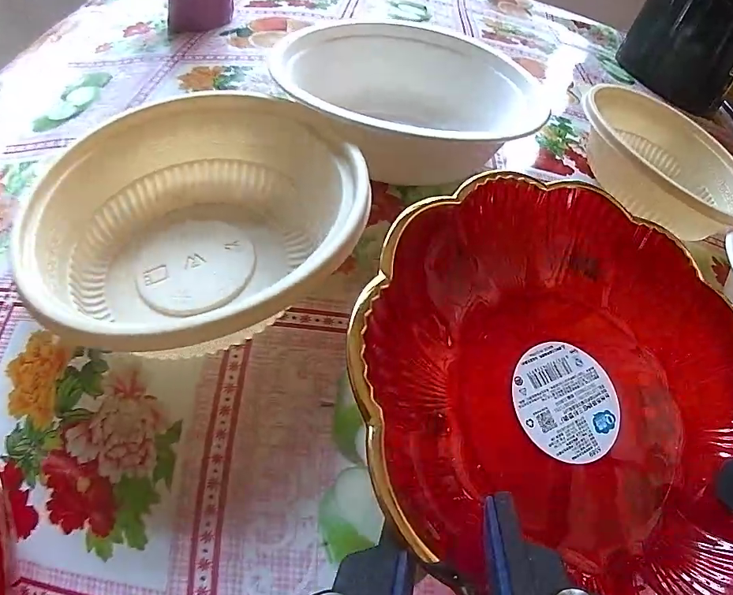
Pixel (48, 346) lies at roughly 178 mm from the camera.
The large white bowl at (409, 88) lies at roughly 300 mm from the camera.
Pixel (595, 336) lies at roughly 165 mm from the camera.
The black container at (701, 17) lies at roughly 389 mm from the camera.
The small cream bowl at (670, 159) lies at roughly 322 mm from the camera.
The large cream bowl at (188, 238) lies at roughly 220 mm from the camera.
